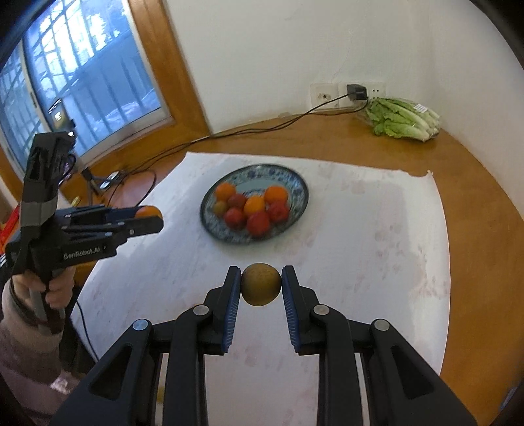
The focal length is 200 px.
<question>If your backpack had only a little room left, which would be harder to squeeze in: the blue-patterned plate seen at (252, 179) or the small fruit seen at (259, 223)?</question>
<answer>The blue-patterned plate.</answer>
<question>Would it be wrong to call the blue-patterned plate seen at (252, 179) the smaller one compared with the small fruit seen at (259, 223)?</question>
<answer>Yes.</answer>
